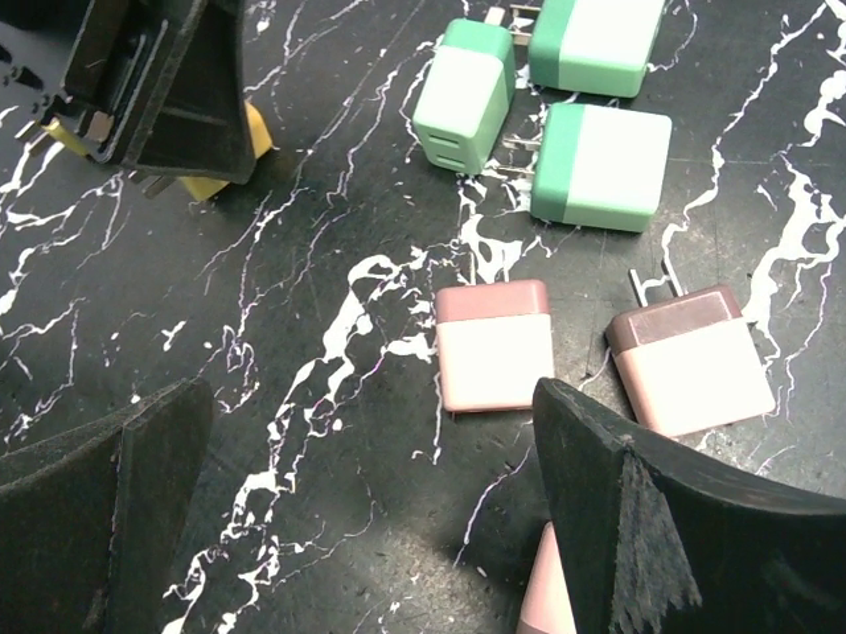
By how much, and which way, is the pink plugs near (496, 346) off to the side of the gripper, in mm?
Right by 43 mm.
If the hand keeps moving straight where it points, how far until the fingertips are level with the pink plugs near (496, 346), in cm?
4.2 cm.
